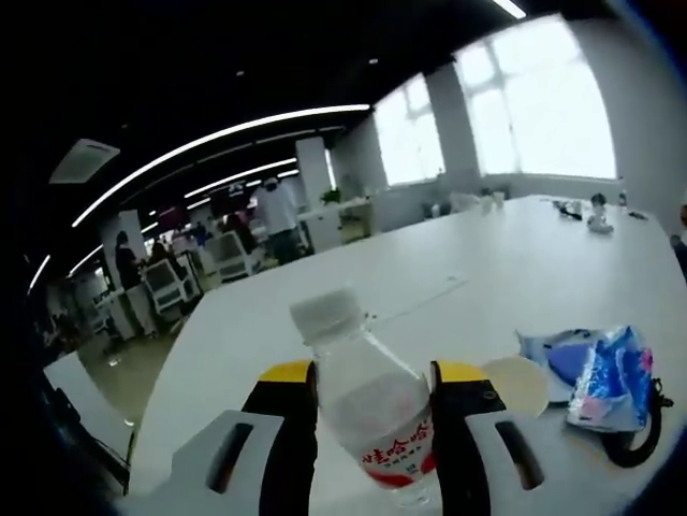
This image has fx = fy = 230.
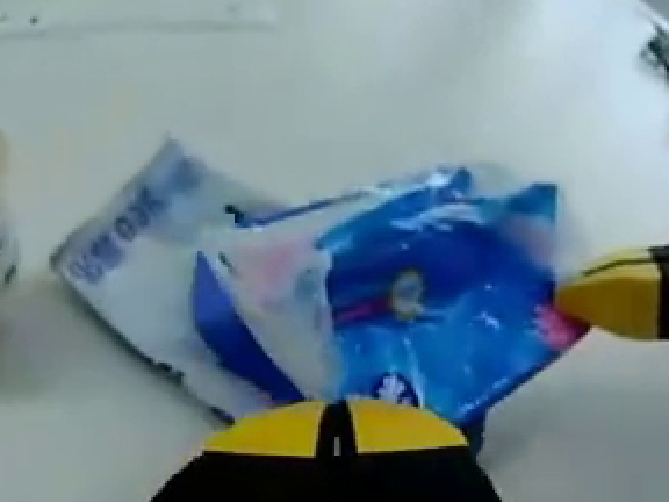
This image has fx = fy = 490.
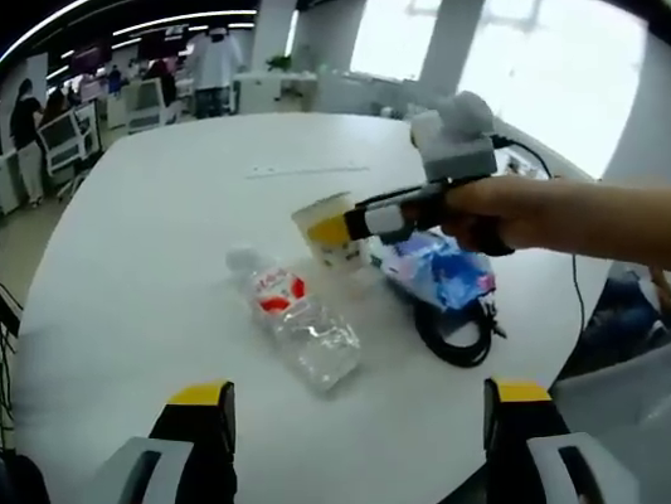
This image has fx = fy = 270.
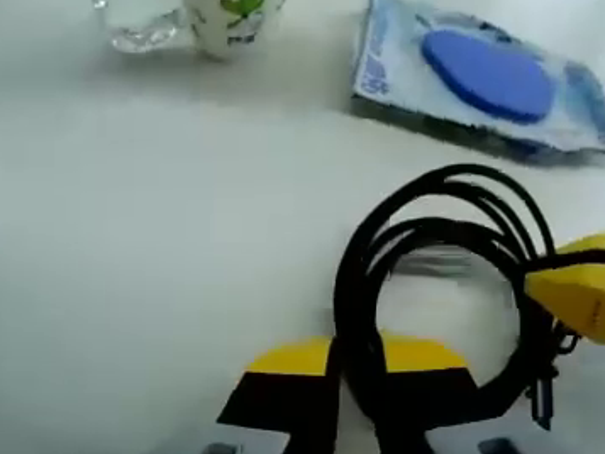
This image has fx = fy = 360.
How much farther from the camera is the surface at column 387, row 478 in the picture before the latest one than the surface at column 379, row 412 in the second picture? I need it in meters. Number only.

0.05

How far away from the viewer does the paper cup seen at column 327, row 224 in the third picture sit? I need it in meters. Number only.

0.24

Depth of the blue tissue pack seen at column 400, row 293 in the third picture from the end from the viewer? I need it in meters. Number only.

0.17

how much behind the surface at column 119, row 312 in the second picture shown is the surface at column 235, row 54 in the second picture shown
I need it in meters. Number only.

0.18

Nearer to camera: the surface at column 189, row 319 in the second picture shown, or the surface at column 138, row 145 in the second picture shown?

surface at column 189, row 319 in the second picture shown

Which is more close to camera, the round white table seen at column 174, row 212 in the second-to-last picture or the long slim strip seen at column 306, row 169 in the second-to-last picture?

round white table

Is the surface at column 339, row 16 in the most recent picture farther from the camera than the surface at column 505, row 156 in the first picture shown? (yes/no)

no

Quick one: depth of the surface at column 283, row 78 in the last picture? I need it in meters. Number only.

0.19

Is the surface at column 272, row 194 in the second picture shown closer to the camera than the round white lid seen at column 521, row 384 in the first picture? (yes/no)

no

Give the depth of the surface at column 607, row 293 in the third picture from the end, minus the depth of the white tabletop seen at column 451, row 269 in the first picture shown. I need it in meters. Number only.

-0.36

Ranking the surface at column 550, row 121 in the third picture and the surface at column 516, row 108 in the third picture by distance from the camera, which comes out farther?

surface at column 516, row 108 in the third picture

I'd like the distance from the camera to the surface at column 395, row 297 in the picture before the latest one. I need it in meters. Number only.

0.32

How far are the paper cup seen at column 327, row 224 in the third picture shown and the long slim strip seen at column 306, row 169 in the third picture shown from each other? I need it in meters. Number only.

0.36

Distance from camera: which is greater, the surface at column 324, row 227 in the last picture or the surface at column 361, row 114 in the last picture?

surface at column 361, row 114 in the last picture

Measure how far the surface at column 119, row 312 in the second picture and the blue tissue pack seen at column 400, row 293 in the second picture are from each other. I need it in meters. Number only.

0.13

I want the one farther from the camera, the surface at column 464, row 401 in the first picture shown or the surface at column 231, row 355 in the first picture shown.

surface at column 231, row 355 in the first picture shown

